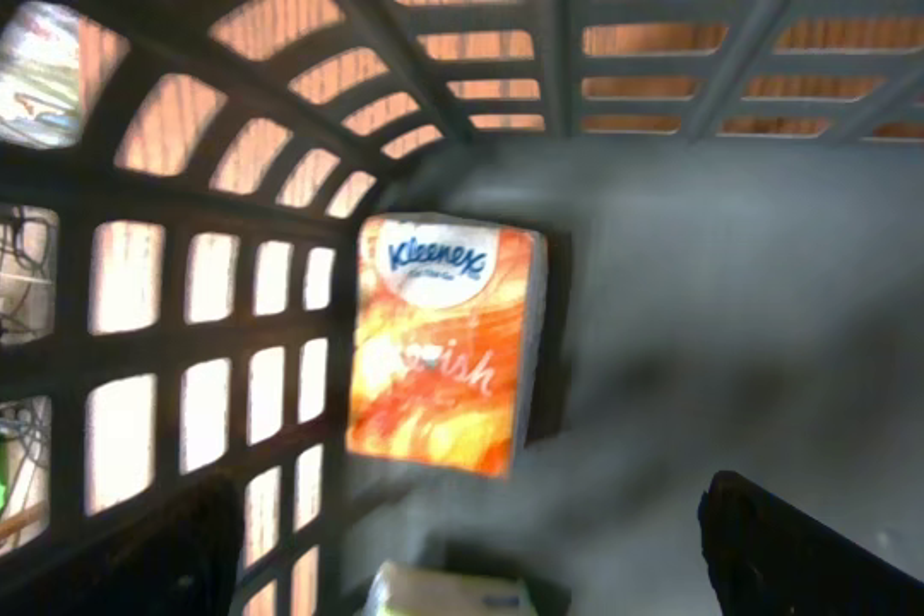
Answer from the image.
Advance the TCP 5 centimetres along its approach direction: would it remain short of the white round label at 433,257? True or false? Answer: True
